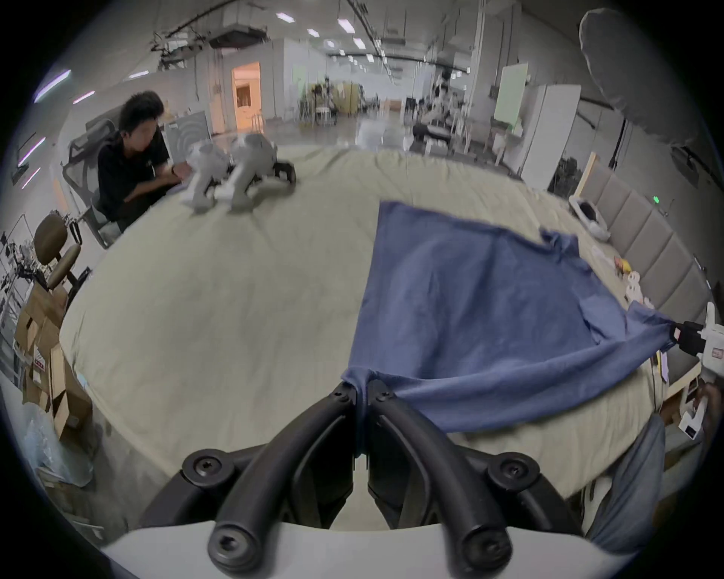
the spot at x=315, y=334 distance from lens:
25.0 centimeters
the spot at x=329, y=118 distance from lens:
412.7 centimeters
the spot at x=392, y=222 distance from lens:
41.0 centimeters
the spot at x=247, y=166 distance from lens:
40.1 centimeters
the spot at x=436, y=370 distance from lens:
22.8 centimeters
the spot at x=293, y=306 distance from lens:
27.3 centimeters
